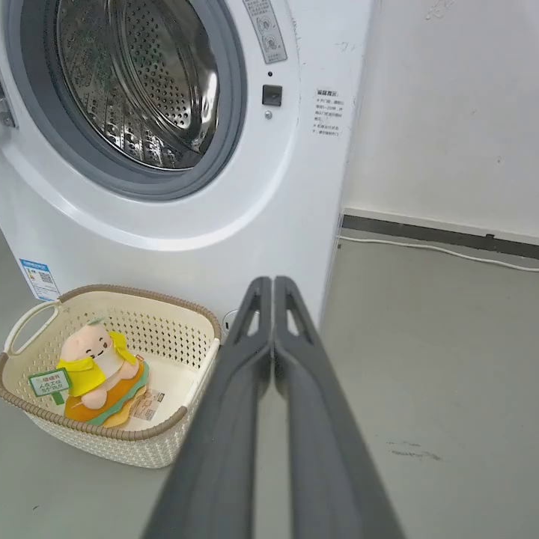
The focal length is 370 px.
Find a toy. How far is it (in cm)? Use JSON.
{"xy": [107, 373], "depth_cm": 55.0}
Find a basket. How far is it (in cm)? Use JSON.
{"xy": [167, 326], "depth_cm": 65.0}
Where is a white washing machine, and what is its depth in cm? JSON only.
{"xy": [167, 214], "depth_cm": 56.0}
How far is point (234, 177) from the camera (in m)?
0.492
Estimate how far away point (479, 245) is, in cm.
97.9
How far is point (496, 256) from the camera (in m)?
0.965
